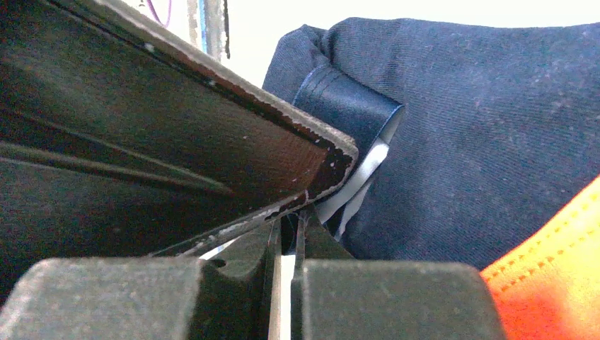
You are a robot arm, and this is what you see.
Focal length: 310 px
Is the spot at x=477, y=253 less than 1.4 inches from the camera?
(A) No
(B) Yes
(A) No
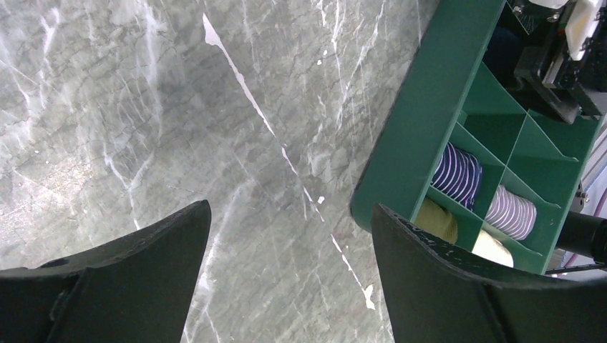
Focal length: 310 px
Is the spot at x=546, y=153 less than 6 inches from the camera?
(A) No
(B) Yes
(A) No
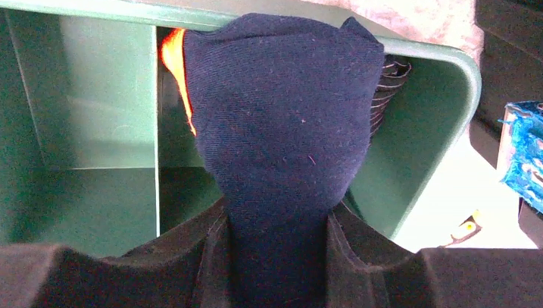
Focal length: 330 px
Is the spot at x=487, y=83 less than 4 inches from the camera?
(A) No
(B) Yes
(A) No
